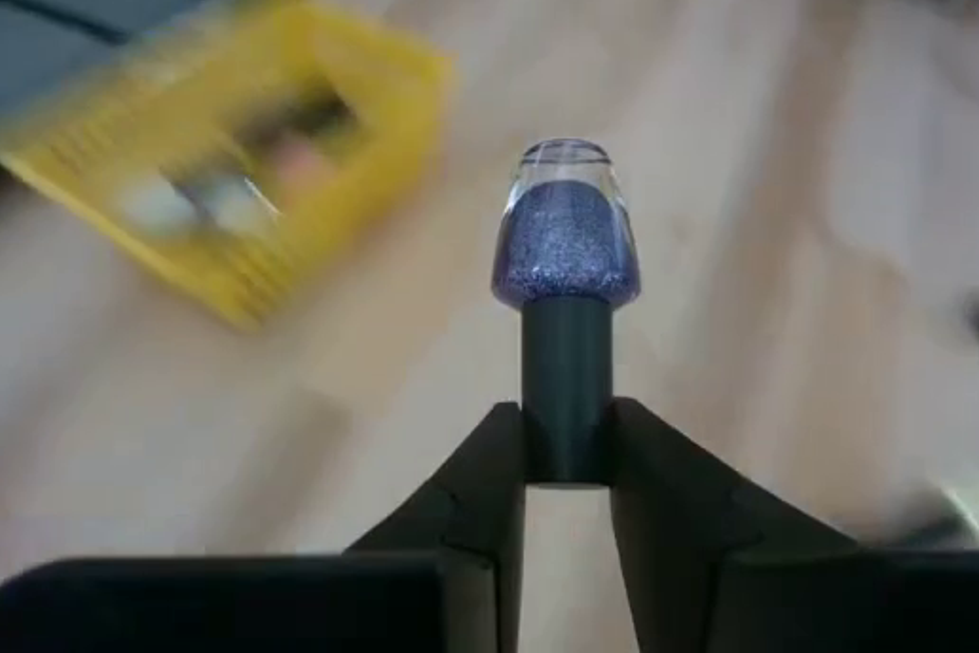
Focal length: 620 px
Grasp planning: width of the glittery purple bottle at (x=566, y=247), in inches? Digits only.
0.9
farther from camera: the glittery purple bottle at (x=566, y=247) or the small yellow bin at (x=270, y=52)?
small yellow bin
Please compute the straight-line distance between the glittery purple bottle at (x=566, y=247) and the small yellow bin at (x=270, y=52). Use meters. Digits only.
0.268
